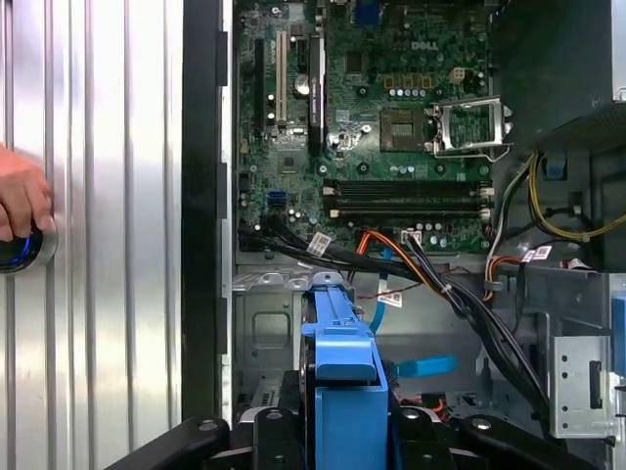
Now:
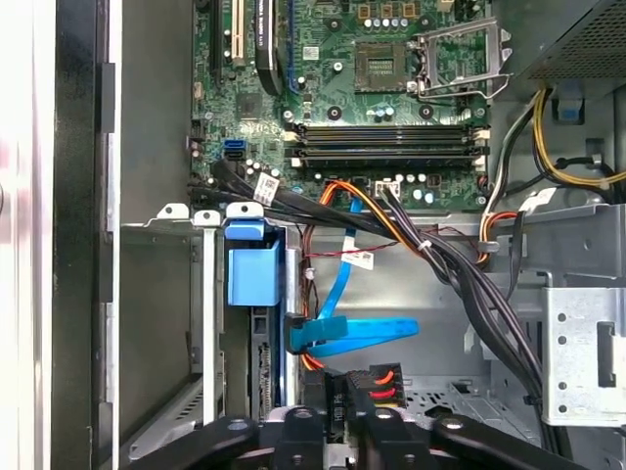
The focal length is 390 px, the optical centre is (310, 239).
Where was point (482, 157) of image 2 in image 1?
[487, 209]
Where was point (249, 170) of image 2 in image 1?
[291, 218]
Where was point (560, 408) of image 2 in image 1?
[563, 425]
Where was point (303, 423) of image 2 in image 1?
on the gripper
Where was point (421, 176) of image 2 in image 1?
[437, 225]
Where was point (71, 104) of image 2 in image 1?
[196, 198]
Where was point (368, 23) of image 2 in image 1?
[392, 93]
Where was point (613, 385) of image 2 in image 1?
[600, 407]
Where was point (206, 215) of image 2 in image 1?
[297, 283]
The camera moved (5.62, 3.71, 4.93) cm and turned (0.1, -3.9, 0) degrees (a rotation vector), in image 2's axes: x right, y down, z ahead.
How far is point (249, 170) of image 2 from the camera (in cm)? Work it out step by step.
In image 1: (291, 218)
Lens distortion: small
Corrected for the turn = (291, 218) rotated by (-0.1, 3.9, 0) degrees = (318, 219)
Shift in x = 318 - 249 = 69 px
Pixels from centre = 318 - 310 = 8 px
Depth = (focal length * move right - pixels from centre * move ahead) / shift = (390 * 5.62 - 8 * 4.93) / 69 = (2191.8 - 39.44) / 69 = 2152.36 / 69 = 31.2 cm
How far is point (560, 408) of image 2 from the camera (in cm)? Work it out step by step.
In image 1: (563, 425)
Lens distortion: small
Corrected for the turn = (563, 425) rotated by (-0.1, 3.9, 0) degrees = (603, 435)
Shift in x = 603 - 560 = 43 px
Pixels from centre = 603 - 310 = 293 px
Depth = (focal length * move right - pixels from centre * move ahead) / shift = (390 * 5.62 - 293 * 4.93) / 43 = (2191.8 - 1444.49) / 43 = 747.31 / 43 = 17.4 cm
